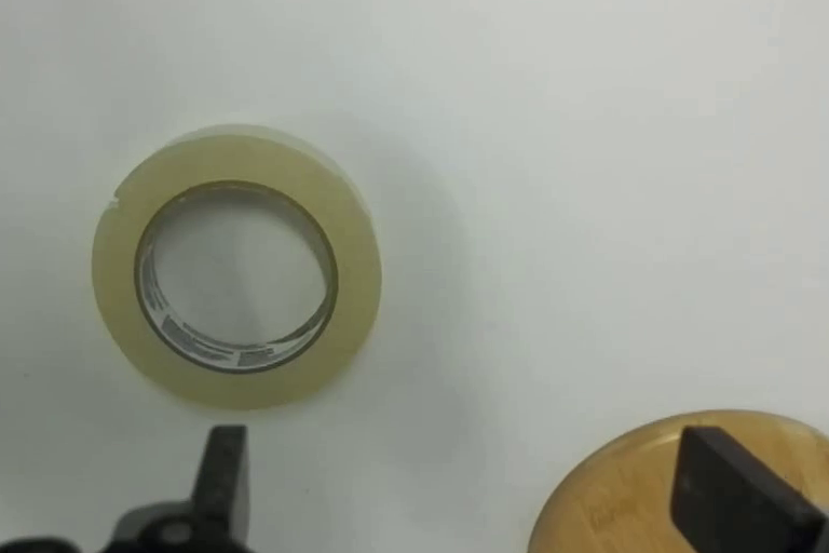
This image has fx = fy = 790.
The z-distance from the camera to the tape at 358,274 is 316 mm.
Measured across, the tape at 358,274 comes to 116 mm.
